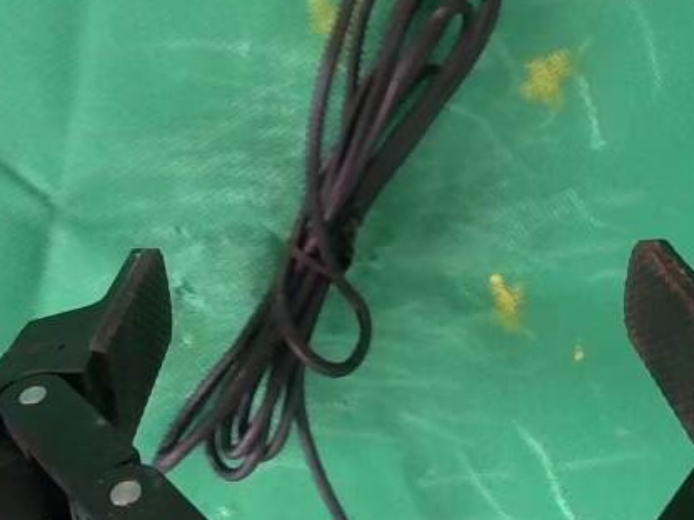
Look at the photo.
Tell me how far into the scene point x=329, y=195 sits, measured from the camera.
[A] 310mm
[B] 170mm
Answer: B
Does point x=135, y=319 or point x=691, y=34 sit farther from the camera?
[A] point x=691, y=34
[B] point x=135, y=319
Answer: A
What depth would a depth sensor at the camera report for point x=327, y=120?
[A] 174mm
[B] 95mm
Answer: A
Please report the distance between the lens and point x=264, y=175.
[A] 122mm
[B] 175mm
Answer: B
I'd like the distance from the camera to point x=35, y=255.
[A] 172mm
[B] 329mm
Answer: A
Can you estimate how far point x=691, y=34 is from point x=35, y=255?
[A] 172mm
[B] 663mm
[C] 338mm
[D] 1302mm
Answer: A
Compute the depth of point x=501, y=445 in camera coordinates.
[A] 198mm
[B] 105mm
Answer: A
How far is point x=135, y=319 to point x=501, y=445?
[A] 61mm
[B] 112mm
Answer: B
